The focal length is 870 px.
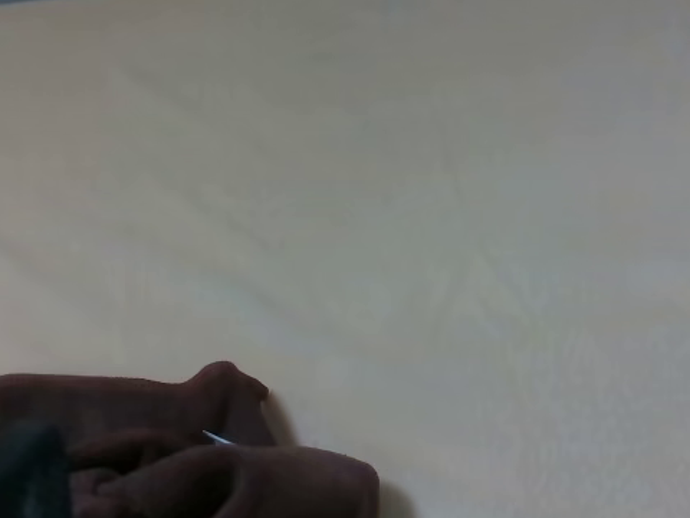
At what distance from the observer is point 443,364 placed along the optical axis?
438 mm

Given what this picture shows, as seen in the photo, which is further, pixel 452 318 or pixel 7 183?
pixel 7 183

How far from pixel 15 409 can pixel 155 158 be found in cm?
18.1

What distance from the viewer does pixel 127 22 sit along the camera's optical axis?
0.62 metres

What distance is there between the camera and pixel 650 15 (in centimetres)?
61.7

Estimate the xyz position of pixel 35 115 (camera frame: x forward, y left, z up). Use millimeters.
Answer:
(564, 195, 90)

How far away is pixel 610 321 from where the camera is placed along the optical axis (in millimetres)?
451

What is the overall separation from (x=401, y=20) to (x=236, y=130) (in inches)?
6.09

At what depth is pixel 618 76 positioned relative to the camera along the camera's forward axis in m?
0.58

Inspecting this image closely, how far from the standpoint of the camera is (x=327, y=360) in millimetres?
442

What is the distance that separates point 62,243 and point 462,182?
0.756 feet

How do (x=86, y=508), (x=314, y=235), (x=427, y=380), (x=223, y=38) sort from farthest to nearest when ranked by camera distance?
(x=223, y=38), (x=314, y=235), (x=427, y=380), (x=86, y=508)

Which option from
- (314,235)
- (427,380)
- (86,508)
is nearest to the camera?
(86,508)

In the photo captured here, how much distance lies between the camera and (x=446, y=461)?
404 mm

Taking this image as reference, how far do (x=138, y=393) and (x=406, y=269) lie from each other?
155mm

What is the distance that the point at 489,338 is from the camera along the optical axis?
1.466 ft

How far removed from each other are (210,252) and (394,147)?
5.24 inches

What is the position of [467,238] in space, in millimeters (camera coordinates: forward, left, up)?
(490, -69, 12)

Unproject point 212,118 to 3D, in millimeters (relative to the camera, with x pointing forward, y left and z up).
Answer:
(559, 84, 89)

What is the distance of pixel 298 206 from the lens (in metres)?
0.51

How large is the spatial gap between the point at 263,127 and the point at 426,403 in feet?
0.72

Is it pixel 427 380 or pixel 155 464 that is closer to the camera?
pixel 155 464

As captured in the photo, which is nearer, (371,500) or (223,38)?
(371,500)
